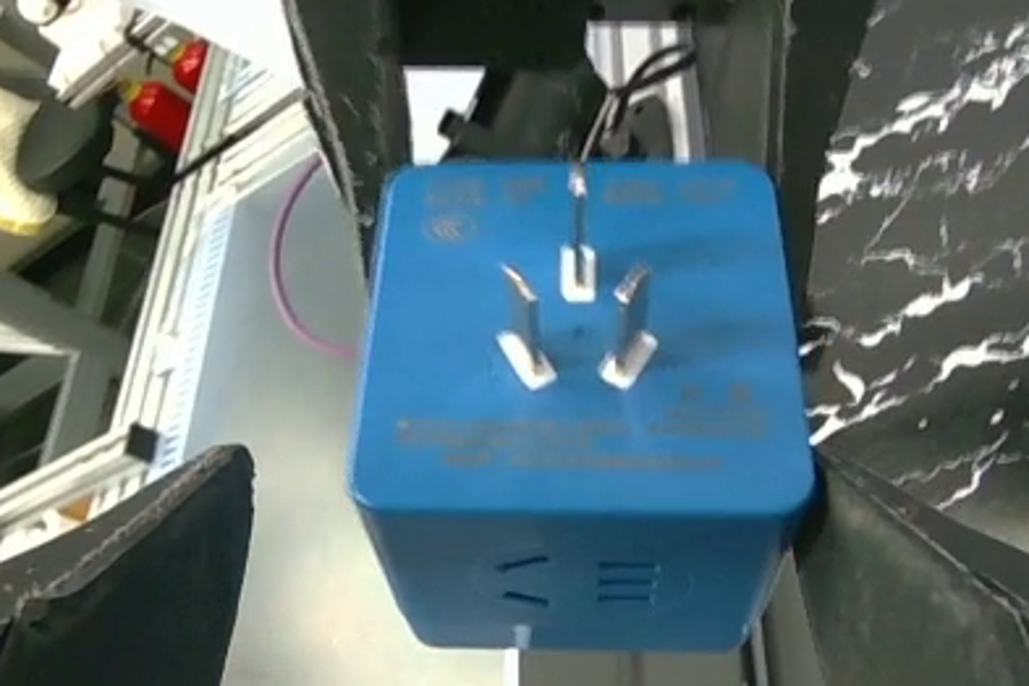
- the depth at the blue cube plug?
a) 5.0 inches
b) 8.4 inches
- a
- width of the blue cube plug?
a) 2.2 inches
b) 5.3 inches
c) 3.4 inches
d) 1.5 inches
- a
